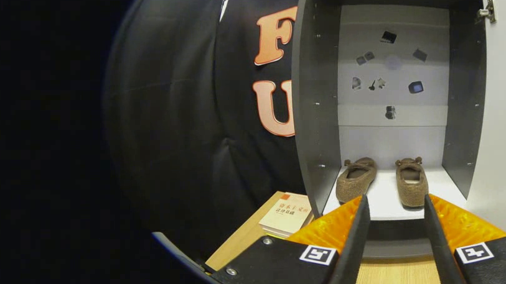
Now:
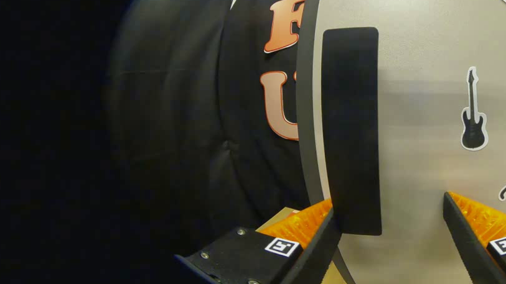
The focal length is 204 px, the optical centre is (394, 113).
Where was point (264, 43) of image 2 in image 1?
[254, 56]
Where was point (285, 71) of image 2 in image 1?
[273, 81]
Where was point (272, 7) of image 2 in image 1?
[258, 22]
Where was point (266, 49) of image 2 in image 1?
[256, 61]
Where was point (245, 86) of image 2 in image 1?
[239, 92]
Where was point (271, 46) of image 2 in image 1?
[260, 59]
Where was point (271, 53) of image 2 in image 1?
[261, 65]
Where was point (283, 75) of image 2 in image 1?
[272, 84]
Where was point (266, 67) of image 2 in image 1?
[258, 77]
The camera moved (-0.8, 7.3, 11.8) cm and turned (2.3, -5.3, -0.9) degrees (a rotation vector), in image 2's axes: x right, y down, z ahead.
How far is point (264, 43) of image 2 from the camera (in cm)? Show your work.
In image 1: (254, 56)
Lens distortion: too large to triangulate
Depth: about 69.6 cm
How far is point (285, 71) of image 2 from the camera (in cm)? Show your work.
In image 1: (273, 81)
Lens distortion: too large to triangulate
Depth: about 68.5 cm
